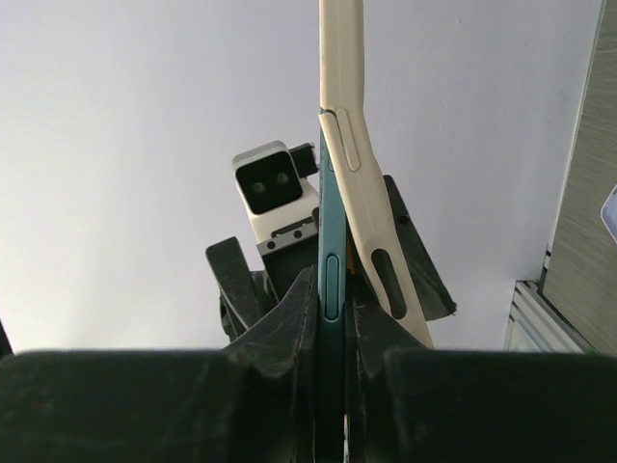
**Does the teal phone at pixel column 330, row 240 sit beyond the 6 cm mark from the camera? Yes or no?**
Yes.

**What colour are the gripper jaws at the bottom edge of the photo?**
Black

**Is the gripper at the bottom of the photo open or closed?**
It is closed around a thin object.

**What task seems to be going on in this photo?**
Two grippers handling slim items together

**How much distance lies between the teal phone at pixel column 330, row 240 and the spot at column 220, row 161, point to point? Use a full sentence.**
Measured point to point, the teal phone at pixel column 330, row 240 and the spot at column 220, row 161 are 57.3 cm apart.

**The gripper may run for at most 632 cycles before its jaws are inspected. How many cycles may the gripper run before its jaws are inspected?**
632 cycles

